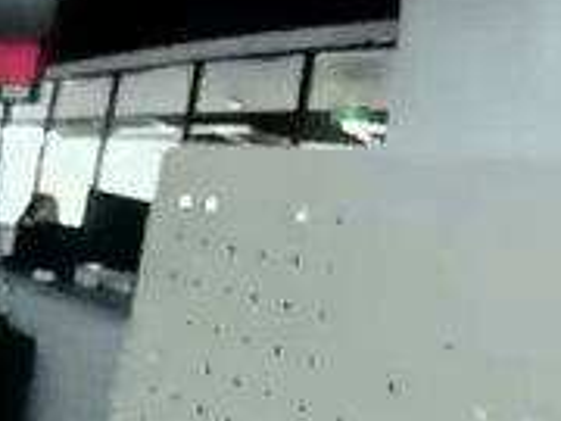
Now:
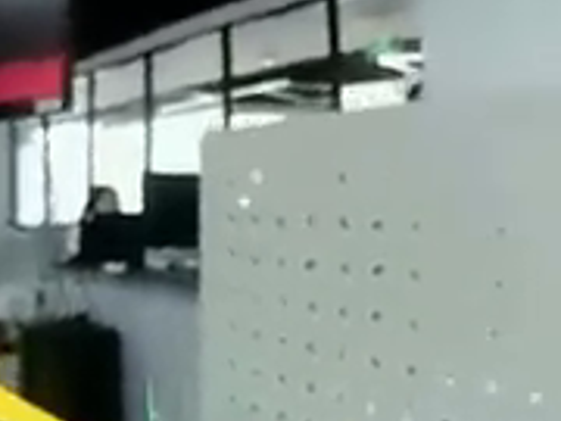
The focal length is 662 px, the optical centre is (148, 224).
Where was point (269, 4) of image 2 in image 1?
[248, 48]
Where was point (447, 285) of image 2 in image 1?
[390, 341]
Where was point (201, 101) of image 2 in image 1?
[159, 130]
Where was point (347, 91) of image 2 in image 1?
[306, 147]
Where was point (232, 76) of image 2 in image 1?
[195, 112]
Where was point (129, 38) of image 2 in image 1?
[103, 53]
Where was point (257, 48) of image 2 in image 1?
[225, 89]
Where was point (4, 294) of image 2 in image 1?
out of view
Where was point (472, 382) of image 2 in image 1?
out of view
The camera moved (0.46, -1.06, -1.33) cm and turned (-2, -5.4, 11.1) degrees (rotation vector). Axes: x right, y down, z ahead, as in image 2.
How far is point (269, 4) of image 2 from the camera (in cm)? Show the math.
Match in image 1: (248, 48)
Lens distortion: too large to triangulate
Depth ≈ 431.7 cm
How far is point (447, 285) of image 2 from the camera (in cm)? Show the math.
Match in image 1: (390, 341)
Lens distortion: too large to triangulate
Depth ≈ 31.1 cm
